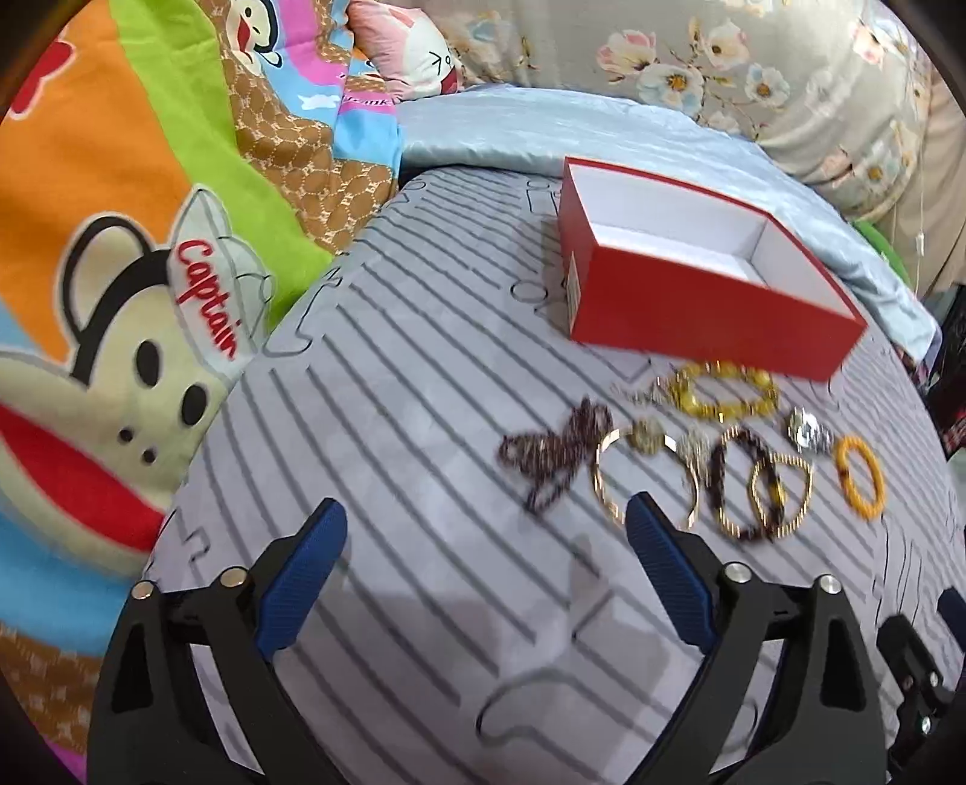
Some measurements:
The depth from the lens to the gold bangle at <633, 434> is 7.2 inches.
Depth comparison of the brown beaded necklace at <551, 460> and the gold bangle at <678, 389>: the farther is the gold bangle.
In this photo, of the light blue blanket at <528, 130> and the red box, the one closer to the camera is the red box.
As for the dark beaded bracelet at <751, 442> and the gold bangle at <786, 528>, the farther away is the dark beaded bracelet.
